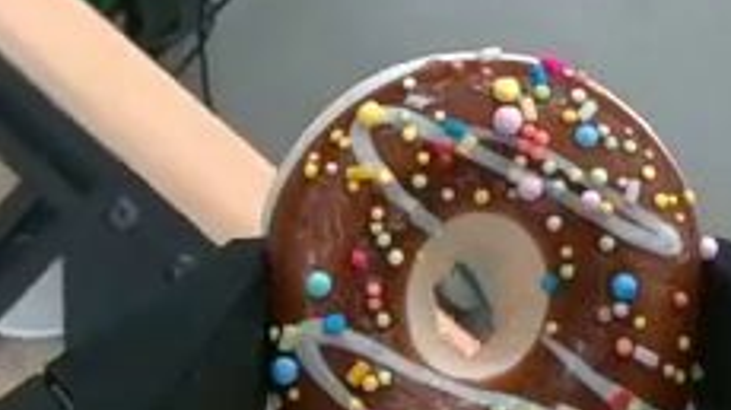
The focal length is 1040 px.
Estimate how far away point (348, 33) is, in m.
1.201
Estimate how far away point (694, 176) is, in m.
1.219
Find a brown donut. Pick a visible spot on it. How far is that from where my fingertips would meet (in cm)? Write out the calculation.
Where the fingertips would meet: at (496, 295), depth ≈ 10.9 cm
Brown donut: at (478, 166), depth ≈ 9.8 cm
Ahead = object depth − fingertip depth = 9.8 − 10.9 = -1.1 cm
Right of the fingertips ≈ -0.3 cm
Down from the fingertips ≈ -1.4 cm
Total distance = √(ahead² + right² + down²) = √((-1.1)² + (-0.3)² + (-1.4)²) = 1.8 cm
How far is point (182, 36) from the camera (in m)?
1.127
